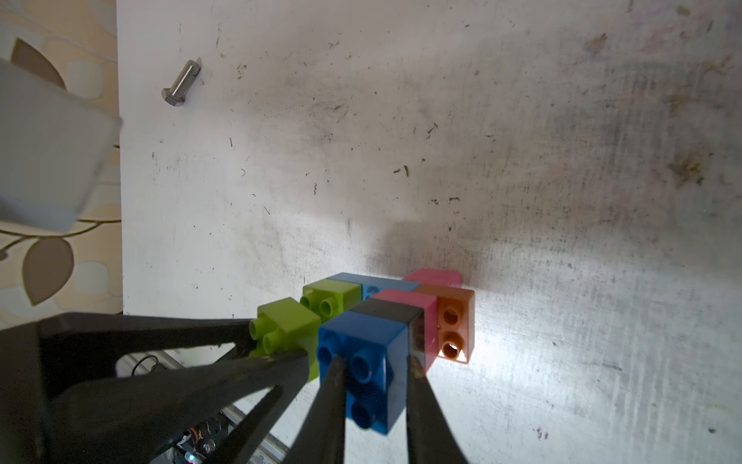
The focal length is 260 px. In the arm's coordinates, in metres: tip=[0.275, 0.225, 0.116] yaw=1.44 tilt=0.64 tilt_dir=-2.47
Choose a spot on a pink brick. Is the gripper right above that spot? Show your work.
Pink brick: pixel (421, 300)
Where the gripper would land: (378, 374)
Error right in the picture ≈ 0.001 m
Error up in the picture ≈ 0.014 m
Picture right, in the arm's axes = (cos(yaw), sin(yaw)) = (cos(1.44), sin(1.44)) = (0.130, 0.991)
Picture up, in the arm's axes = (-sin(yaw), cos(yaw)) = (-0.991, 0.130)
Move = error right × picture right + error up × picture up = 0.001 × (0.130, 0.991) + 0.014 × (-0.991, 0.130) = (-0.014, 0.003) m
Goal = tip + move = (0.275, 0.225) + (-0.014, 0.003) = (0.261, 0.228) m
Distance to move = √((-0.014)² + 0.003²) = 0.014 m
Lined up (within 0.02 m)? 0.014 < 0.02, so yes
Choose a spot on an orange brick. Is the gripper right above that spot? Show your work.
Orange brick: pixel (454, 298)
Where the gripper would land: (378, 374)
Error right in the picture ≈ 0.015 m
Error up in the picture ≈ 0.014 m
Picture right, in the arm's axes = (cos(yaw), sin(yaw)) = (cos(1.44), sin(1.44)) = (0.130, 0.991)
Picture up, in the arm's axes = (-sin(yaw), cos(yaw)) = (-0.991, 0.130)
Move = error right × picture right + error up × picture up = 0.015 × (0.130, 0.991) + 0.014 × (-0.991, 0.130) = (-0.012, 0.017) m
Goal = tip + move = (0.275, 0.225) + (-0.012, 0.017) = (0.263, 0.242) m
Distance to move = √((-0.012)² + 0.017²) = 0.021 m
Lined up (within 0.02 m)? 0.021 ≥ 0.02, so no
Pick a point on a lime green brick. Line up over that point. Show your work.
Lime green brick: pixel (284, 327)
Where the gripper would land: (378, 374)
Error right in the picture ≈ -0.061 m
Error up in the picture ≈ 0.000 m
Picture right, in the arm's axes = (cos(yaw), sin(yaw)) = (cos(1.44), sin(1.44)) = (0.130, 0.991)
Picture up, in the arm's axes = (-sin(yaw), cos(yaw)) = (-0.991, 0.130)
Move = error right × picture right + error up × picture up = -0.061 × (0.130, 0.991) + 0.000 × (-0.991, 0.130) = (-0.008, -0.060) m
Goal = tip + move = (0.275, 0.225) + (-0.008, -0.060) = (0.267, 0.165) m
Distance to move = √((-0.008)² + (-0.060)²) = 0.061 m
Lined up to begin with (within 0.02 m)? 0.061 ≥ 0.02, so no
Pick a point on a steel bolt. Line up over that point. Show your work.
Steel bolt: pixel (174, 94)
Where the gripper would land: (378, 374)
Error right in the picture ≈ -0.370 m
Error up in the picture ≈ 0.208 m
Picture right, in the arm's axes = (cos(yaw), sin(yaw)) = (cos(1.44), sin(1.44)) = (0.130, 0.991)
Picture up, in the arm's axes = (-sin(yaw), cos(yaw)) = (-0.991, 0.130)
Move = error right × picture right + error up × picture up = -0.370 × (0.130, 0.991) + 0.208 × (-0.991, 0.130) = (-0.254, -0.340) m
Goal = tip + move = (0.275, 0.225) + (-0.254, -0.340) = (0.021, -0.115) m
Distance to move = √((-0.254)² + (-0.340)²) = 0.424 m
Lined up to begin with (within 0.02 m)? 0.424 ≥ 0.02, so no
